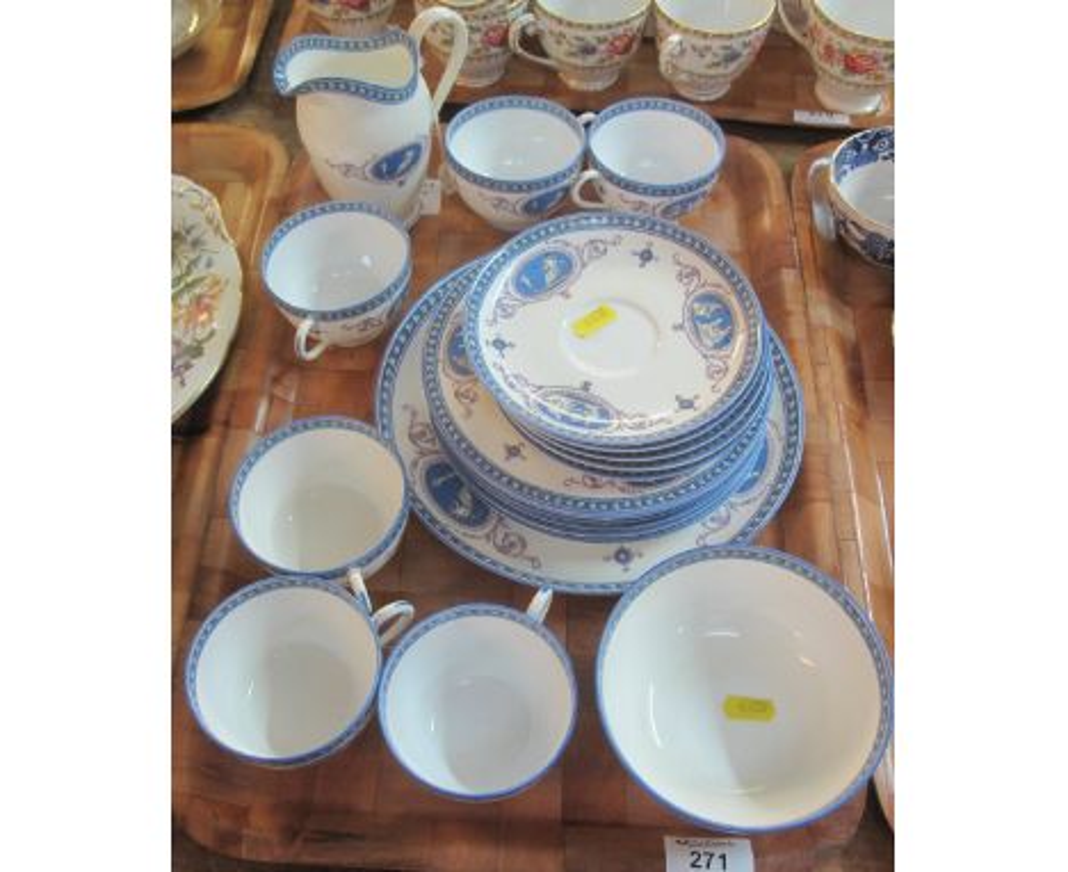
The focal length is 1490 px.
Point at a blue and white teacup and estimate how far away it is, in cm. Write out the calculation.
Location: (290, 667)
Endpoints: (199, 724), (402, 601)
Size in pixels = sqrt((402 - 199)**2 + (724 - 601)**2) = 237 px
True size ~ 11.3 cm
Depth = focal length * true size / size in pixels = 1490 * 11.3 / 237 = 71.0 cm
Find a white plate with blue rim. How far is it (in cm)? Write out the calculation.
Location: (539, 546)
Endpoints: (384, 437), (758, 528)
Size in pixels = sqrt((758 - 384)**2 + (528 - 437)**2) = 385 px
True size ~ 19.2 cm
Depth = focal length * true size / size in pixels = 1490 * 19.2 / 385 = 74.3 cm
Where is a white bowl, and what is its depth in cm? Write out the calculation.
Location: (745, 690)
Endpoints: (617, 608), (872, 770)
Size in pixels = sqrt((872 - 617)**2 + (770 - 608)**2) = 302 px
True size ~ 14.2 cm
Depth = focal length * true size / size in pixels = 1490 * 14.2 / 302 = 70.1 cm
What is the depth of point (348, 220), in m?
0.849
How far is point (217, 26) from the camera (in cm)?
101.1
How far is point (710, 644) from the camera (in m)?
0.719
